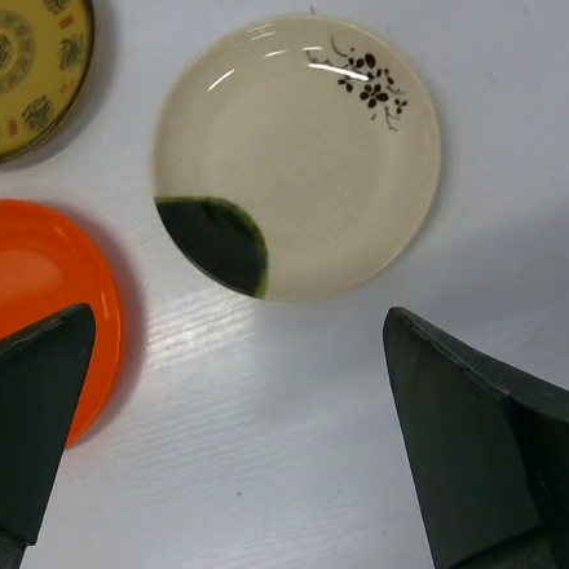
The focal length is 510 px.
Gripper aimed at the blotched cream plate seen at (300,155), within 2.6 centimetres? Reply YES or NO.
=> NO
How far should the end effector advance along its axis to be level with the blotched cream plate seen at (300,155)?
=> 13.8 centimetres
